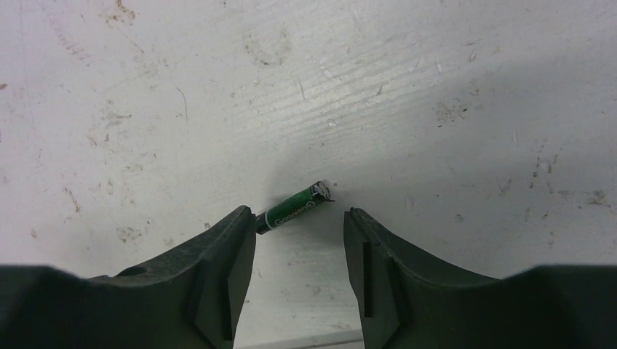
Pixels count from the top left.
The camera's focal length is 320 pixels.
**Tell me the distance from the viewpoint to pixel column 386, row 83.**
~5.3 inches

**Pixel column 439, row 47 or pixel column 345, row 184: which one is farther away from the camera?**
Pixel column 345, row 184

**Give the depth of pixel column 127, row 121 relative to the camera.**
~7.4 inches

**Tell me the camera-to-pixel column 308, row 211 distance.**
~6.3 inches

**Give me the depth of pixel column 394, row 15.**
~5.0 inches

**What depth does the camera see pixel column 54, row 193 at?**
~8.9 inches

